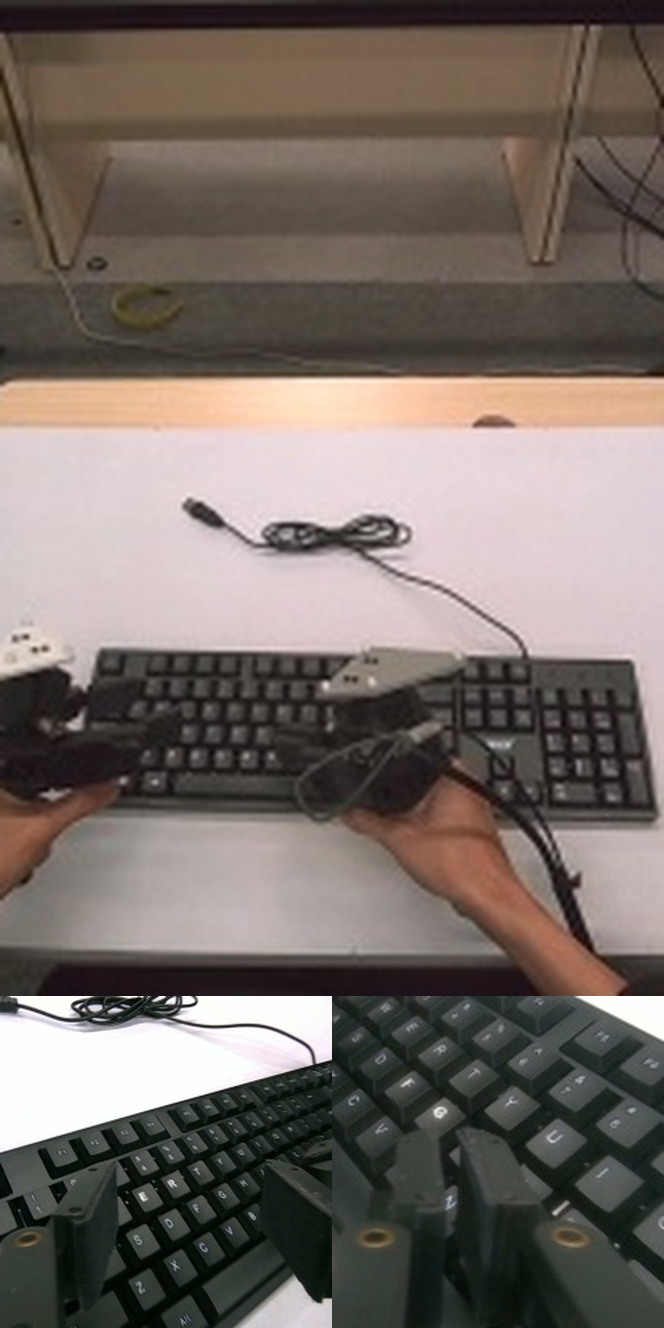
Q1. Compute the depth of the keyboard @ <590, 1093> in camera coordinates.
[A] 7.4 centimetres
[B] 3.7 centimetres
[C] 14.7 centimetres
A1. C

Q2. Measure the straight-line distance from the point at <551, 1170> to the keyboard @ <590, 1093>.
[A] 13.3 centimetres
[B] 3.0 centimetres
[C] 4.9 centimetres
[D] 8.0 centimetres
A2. B

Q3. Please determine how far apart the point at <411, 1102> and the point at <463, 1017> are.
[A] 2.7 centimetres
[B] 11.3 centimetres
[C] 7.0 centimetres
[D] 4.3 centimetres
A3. D

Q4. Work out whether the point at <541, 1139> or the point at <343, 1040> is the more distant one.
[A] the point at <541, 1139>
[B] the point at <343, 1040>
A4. B

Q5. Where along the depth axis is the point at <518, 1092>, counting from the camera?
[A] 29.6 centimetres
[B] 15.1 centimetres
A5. B

